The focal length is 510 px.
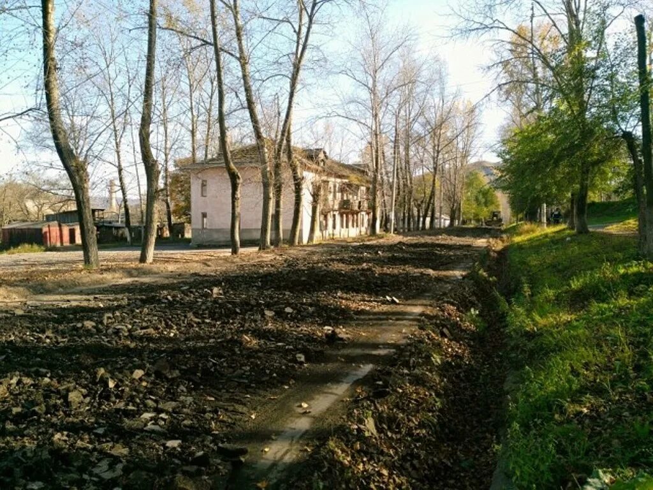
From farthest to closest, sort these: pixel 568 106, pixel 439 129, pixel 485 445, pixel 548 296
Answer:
1. pixel 439 129
2. pixel 568 106
3. pixel 548 296
4. pixel 485 445

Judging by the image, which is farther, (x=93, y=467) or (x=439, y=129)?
(x=439, y=129)

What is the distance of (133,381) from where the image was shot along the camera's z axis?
5312 mm

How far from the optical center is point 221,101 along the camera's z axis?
2075 centimetres

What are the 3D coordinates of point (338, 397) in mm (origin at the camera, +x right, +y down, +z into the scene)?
(137, 1683, 5574)

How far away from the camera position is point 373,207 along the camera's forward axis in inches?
1586

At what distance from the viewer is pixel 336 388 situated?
5863 mm

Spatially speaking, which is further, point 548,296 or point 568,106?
point 568,106

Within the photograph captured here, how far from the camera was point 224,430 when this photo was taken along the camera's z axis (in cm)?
458

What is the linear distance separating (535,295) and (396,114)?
1276 inches

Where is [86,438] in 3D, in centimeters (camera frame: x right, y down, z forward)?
(-191, 154, 402)

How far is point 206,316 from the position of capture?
866 cm

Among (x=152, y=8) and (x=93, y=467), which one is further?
(x=152, y=8)

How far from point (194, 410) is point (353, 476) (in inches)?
67.0

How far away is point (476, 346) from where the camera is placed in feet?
29.1

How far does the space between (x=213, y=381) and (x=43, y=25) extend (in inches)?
498

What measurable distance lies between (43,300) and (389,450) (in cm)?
847

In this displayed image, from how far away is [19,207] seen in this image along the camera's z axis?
6838 centimetres

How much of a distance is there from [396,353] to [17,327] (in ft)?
18.1

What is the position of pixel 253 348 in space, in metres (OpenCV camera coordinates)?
(-1.00, 1.41, 6.90)

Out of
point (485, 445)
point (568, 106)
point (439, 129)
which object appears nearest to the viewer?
point (485, 445)

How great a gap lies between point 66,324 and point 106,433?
4160 millimetres

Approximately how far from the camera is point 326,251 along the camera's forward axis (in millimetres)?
24672
